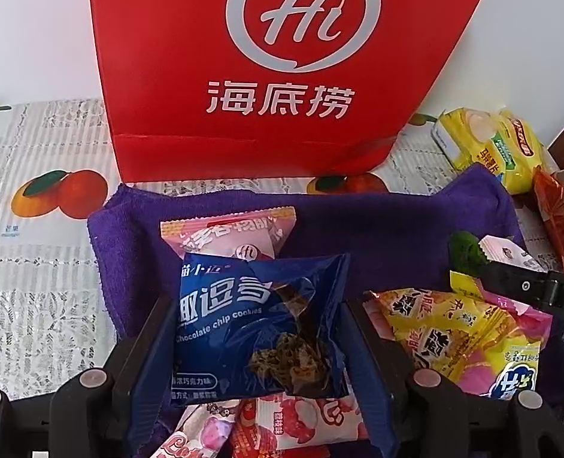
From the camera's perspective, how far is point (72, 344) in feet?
0.635

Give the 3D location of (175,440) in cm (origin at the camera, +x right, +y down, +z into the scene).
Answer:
(-4.8, 9.9, 14.5)

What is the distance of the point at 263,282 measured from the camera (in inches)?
4.69

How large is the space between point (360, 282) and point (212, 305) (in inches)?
6.63

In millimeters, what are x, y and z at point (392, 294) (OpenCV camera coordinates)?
(72, 43, 231)

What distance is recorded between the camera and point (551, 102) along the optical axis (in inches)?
17.38

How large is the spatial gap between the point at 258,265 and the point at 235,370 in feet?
0.117

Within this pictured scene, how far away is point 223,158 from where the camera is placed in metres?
0.266

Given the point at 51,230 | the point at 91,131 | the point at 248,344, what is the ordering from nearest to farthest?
1. the point at 248,344
2. the point at 51,230
3. the point at 91,131

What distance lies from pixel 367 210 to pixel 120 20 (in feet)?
0.677

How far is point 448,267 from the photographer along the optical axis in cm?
28.4

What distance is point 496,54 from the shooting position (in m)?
0.354

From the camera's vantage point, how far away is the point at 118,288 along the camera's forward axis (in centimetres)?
18.8

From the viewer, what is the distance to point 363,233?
0.898 ft

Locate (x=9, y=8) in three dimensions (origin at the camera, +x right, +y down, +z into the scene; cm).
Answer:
(-22.9, -18.6, 20.4)

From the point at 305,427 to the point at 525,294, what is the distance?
0.448ft

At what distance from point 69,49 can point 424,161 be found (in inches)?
14.58

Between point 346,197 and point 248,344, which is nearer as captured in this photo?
point 248,344

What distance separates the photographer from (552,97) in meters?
0.431

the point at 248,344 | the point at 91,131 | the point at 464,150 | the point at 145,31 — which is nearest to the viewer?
the point at 248,344

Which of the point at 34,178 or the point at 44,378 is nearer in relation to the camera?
the point at 44,378

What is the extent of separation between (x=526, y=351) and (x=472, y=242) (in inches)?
3.96

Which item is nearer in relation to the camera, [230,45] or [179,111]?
[230,45]
